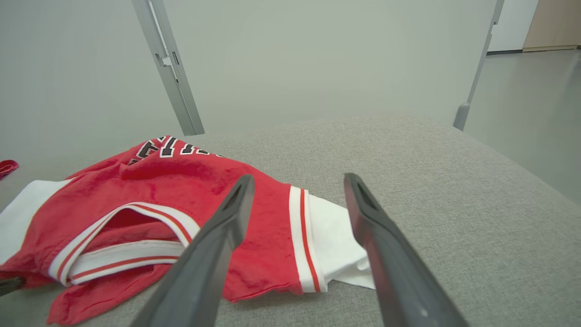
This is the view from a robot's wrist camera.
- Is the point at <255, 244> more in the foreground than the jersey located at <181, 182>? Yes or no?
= yes
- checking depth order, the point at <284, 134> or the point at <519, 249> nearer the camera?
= point at <519, 249>
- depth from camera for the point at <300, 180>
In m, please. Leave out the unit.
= 0.295
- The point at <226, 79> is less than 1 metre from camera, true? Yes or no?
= yes
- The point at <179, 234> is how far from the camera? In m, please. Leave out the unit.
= 0.188
